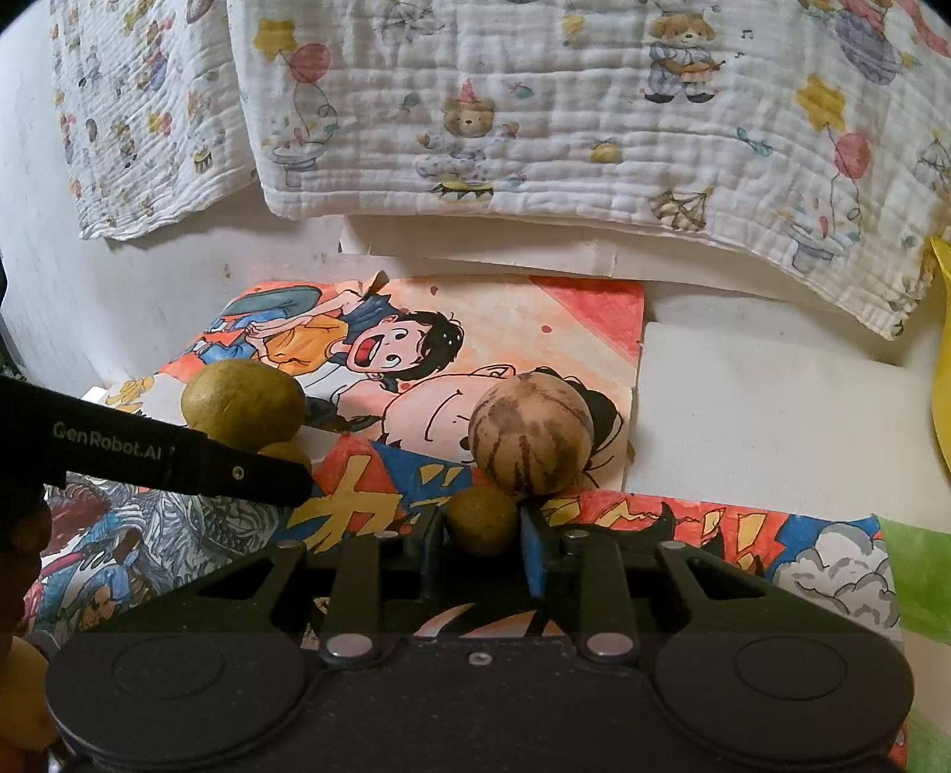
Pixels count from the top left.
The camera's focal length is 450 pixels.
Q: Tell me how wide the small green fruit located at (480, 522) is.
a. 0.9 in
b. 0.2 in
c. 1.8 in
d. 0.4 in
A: a.
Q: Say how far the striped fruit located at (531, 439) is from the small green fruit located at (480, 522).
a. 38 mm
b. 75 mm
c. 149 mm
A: a.
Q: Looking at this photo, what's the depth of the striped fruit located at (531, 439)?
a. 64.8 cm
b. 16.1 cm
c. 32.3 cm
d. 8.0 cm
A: b.
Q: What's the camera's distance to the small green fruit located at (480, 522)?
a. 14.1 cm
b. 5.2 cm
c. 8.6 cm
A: a.
